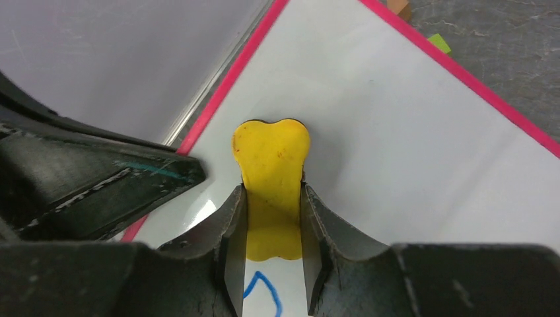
Q: the depth at the yellow eraser at (272,156), in cm? Just the number.
A: 13.4
Q: Estimate depth: the spot at pixel (358,172). Use cm. Just the number.
A: 15.9
Q: How distant is the spot at pixel (445,215) from the spot at pixel (292,58), in cm? Just the number.
A: 12.5
Q: Which of the spot at pixel (17,183) and the spot at pixel (445,215) is the camera farther from?
A: spot at pixel (445,215)
Q: Between the spot at pixel (304,208) and the spot at pixel (434,100), which is nearer the lens?
A: spot at pixel (304,208)
Q: For this image, determine the depth of the spot at pixel (25,122). Use cm. Just the number.
A: 11.9
Q: i need the depth for the spot at pixel (292,58)
Use cm. Just the number.
A: 14.9
